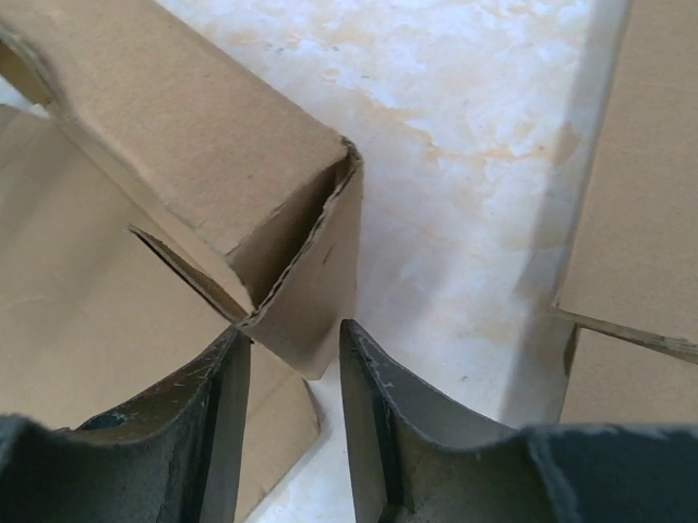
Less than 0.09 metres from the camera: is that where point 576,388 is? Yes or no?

No

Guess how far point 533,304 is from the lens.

Roughly 0.198 metres

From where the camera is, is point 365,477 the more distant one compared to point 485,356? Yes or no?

No

